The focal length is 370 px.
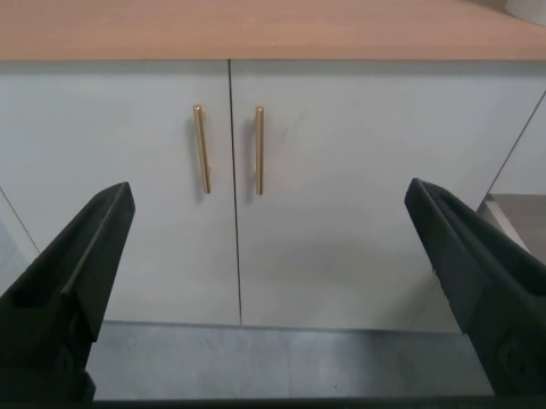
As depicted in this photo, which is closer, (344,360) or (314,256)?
(314,256)

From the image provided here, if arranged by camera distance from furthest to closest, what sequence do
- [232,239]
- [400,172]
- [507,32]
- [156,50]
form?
[232,239]
[400,172]
[507,32]
[156,50]

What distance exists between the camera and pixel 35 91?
0.472 meters

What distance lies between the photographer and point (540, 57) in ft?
1.502

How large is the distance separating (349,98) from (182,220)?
0.342 metres

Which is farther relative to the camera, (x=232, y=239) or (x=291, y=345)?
(x=291, y=345)

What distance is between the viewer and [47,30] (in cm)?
43.9

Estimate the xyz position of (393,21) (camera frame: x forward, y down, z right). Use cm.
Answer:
(52.4, -25.1, 16.2)

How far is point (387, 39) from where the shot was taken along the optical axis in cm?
45.7

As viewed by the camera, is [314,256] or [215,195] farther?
[314,256]

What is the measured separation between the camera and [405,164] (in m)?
0.576

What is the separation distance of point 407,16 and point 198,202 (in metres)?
0.418

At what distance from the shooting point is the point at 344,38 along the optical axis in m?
0.455

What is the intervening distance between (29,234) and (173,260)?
10.77 inches

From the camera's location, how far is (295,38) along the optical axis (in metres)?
0.448

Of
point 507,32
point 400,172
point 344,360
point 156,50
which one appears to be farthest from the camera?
point 344,360

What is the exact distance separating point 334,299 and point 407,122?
44.0 cm

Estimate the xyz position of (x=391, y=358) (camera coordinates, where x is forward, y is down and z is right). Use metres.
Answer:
(0.953, 0.388, 0.295)

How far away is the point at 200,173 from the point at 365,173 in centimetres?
25.4

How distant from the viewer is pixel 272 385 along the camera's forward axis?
892 mm

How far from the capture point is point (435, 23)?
527mm

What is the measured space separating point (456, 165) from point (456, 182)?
0.035 m

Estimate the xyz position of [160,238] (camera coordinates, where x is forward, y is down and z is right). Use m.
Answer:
(0.673, 0.062, -0.209)
